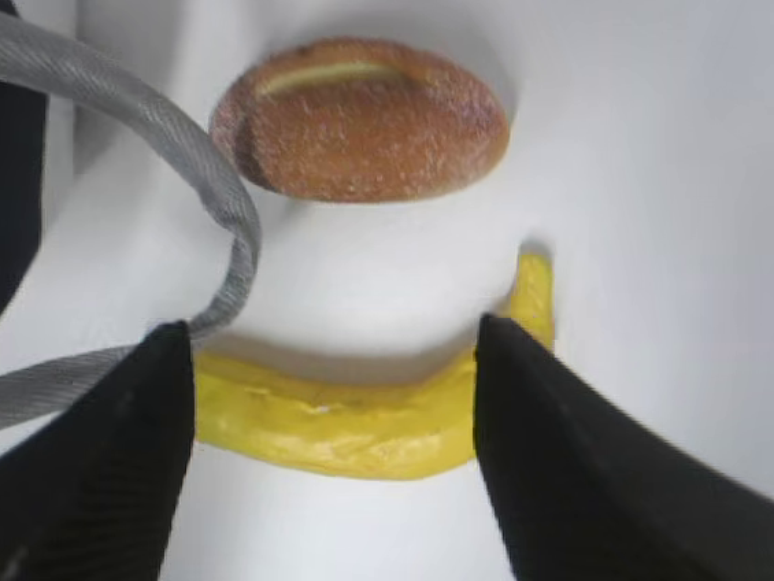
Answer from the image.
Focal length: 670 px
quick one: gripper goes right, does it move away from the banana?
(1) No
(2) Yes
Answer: (1) No
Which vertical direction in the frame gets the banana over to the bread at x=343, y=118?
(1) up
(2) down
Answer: (1) up
